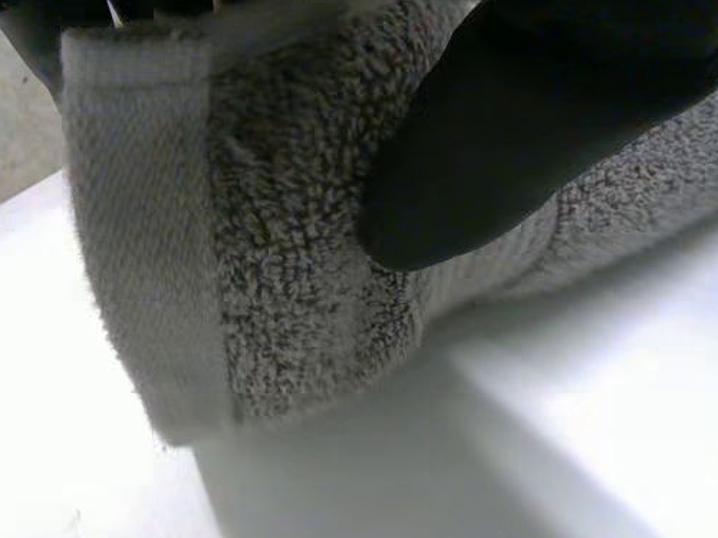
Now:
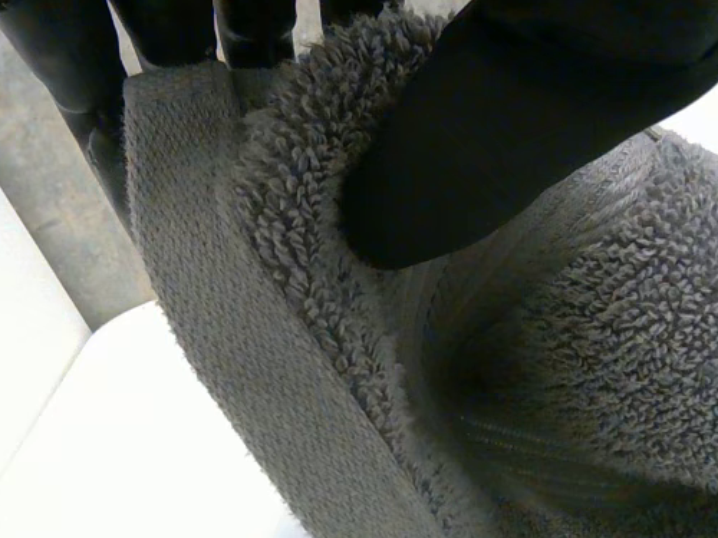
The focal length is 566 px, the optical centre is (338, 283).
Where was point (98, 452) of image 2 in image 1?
out of view
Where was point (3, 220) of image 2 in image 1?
out of view
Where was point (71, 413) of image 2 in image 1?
out of view
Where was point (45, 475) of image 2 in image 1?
out of view
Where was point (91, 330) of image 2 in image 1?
out of view
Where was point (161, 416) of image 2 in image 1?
out of view
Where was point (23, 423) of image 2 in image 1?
out of view
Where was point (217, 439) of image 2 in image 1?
out of view
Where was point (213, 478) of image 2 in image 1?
out of view
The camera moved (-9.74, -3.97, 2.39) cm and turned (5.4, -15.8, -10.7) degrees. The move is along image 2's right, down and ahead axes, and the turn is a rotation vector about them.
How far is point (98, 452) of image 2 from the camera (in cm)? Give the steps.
In image 1: out of view, so can't triangulate
Estimated depth ≈ 44.0 cm
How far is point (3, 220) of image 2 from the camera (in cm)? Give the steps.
In image 1: out of view, so can't triangulate
Estimated depth ≈ 62.3 cm
